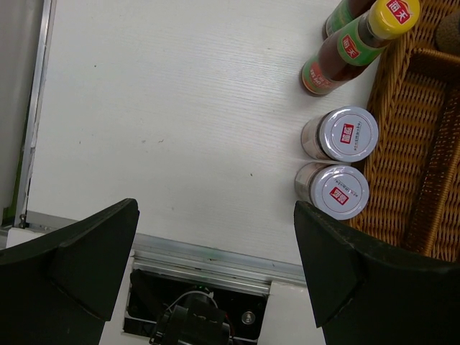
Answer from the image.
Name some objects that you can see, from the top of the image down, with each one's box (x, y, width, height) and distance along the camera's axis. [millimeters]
brown wicker basket: [350, 0, 110, 261], 394 mm
brown sauce bottle: [301, 0, 119, 96], 258 mm
glass jar with lid: [301, 106, 78, 56], 303 mm
glass jar with lid: [295, 162, 74, 58], 308 mm

